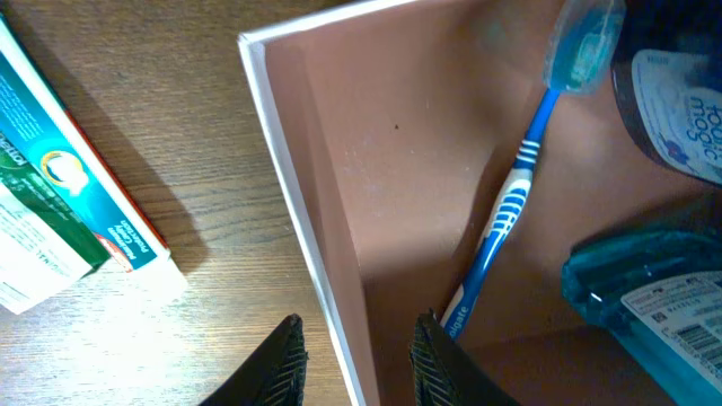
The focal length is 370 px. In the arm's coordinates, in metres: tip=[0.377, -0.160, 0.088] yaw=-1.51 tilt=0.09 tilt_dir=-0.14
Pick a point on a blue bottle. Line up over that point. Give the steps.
Blue bottle: at (643, 275)
Spot straight below the gripper: (355, 200)
Gap right in the picture ~ 0.135 m
Gap up in the picture ~ -0.026 m
Picture right, in the arm's axes = (cos(yaw), sin(yaw)) = (cos(-1.51), sin(-1.51)) = (0.061, -0.998)
Picture up, in the arm's axes = (-sin(yaw), cos(yaw)) = (0.998, 0.061)
Move = gap right * picture right + gap up * picture up = 0.135 * (0.061, -0.998) + (-0.026) * (0.998, 0.061) = (-0.018, -0.136) m
Target = tip + move = (0.377, -0.160) + (-0.018, -0.136) = (0.359, -0.296) m
Length of the move = sqrt((-0.018)**2 + (-0.136)**2) = 0.137 m
Lined up before the move (within 0.02 m)? 0.137 >= 0.02, so no
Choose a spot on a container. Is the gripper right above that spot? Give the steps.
Container: at (397, 86)
Spot straight below the gripper: (355, 200)
Gap right in the picture ~ 0.018 m
Gap up in the picture ~ 0.056 m
Picture right, in the arm's axes = (cos(yaw), sin(yaw)) = (cos(-1.51), sin(-1.51)) = (0.061, -0.998)
Picture up, in the arm's axes = (-sin(yaw), cos(yaw)) = (0.998, 0.061)
Move = gap right * picture right + gap up * picture up = 0.018 * (0.061, -0.998) + 0.056 * (0.998, 0.061) = (0.057, -0.015) m
Target = tip + move = (0.377, -0.160) + (0.057, -0.015) = (0.434, -0.175) m
Length of the move = sqrt(0.057**2 + (-0.015)**2) = 0.059 m
Lined up (within 0.02 m)? 0.059 >= 0.02, so no
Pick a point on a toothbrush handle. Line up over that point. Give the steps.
Toothbrush handle: at (510, 203)
Spot straight below the gripper: (355, 200)
Gap right in the picture ~ 0.077 m
Gap up in the picture ~ 0.000 m
Picture right, in the arm's axes = (cos(yaw), sin(yaw)) = (cos(-1.51), sin(-1.51)) = (0.061, -0.998)
Picture up, in the arm's axes = (-sin(yaw), cos(yaw)) = (0.998, 0.061)
Move = gap right * picture right + gap up * picture up = 0.077 * (0.061, -0.998) + 0.000 * (0.998, 0.061) = (0.005, -0.077) m
Target = tip + move = (0.377, -0.160) + (0.005, -0.077) = (0.382, -0.237) m
Length of the move = sqrt(0.005**2 + (-0.077)**2) = 0.077 m
Lined up before the move (within 0.02 m)? 0.077 >= 0.02, so no
